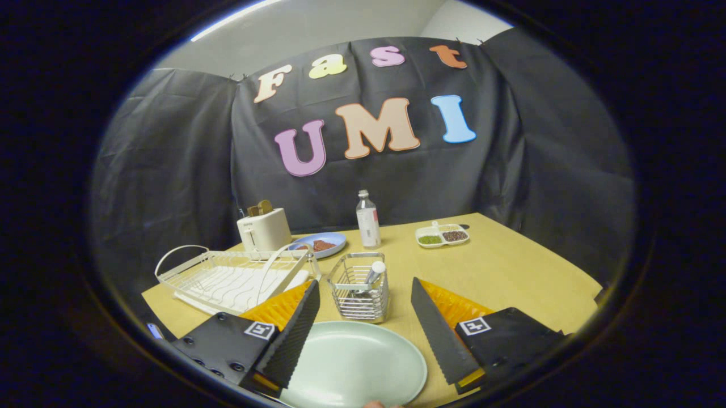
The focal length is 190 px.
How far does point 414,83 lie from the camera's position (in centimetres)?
73.4

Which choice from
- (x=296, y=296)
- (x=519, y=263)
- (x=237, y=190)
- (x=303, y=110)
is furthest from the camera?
(x=237, y=190)

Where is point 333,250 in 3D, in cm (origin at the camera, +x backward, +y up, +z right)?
(-54.3, -13.8, -10.4)

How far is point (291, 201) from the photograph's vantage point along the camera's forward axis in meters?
0.97

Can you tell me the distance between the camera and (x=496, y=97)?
2.042 feet

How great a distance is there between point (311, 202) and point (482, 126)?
1.00 metres

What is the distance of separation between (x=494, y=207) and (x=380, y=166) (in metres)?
0.60

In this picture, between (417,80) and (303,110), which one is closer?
(417,80)

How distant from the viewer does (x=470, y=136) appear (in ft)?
2.40

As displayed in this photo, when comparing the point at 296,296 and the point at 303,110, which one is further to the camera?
the point at 303,110

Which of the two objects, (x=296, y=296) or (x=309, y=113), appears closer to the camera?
(x=296, y=296)

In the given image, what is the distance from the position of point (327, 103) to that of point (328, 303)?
1013 mm

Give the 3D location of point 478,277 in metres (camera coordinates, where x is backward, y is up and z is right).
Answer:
(-0.304, -0.155, 0.225)

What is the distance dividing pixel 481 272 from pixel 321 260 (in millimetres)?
421

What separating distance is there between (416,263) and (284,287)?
0.29 m

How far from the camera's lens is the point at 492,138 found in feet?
2.26

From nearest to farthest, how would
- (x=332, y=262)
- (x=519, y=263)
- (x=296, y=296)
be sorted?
(x=296, y=296) → (x=519, y=263) → (x=332, y=262)

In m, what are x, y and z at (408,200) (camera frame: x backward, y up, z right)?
(-0.871, 0.055, 0.193)

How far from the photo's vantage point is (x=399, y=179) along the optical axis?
85.5cm

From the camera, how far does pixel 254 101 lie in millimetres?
849

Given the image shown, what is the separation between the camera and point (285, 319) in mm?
82

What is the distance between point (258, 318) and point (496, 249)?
51.9cm

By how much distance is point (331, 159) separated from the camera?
888 millimetres
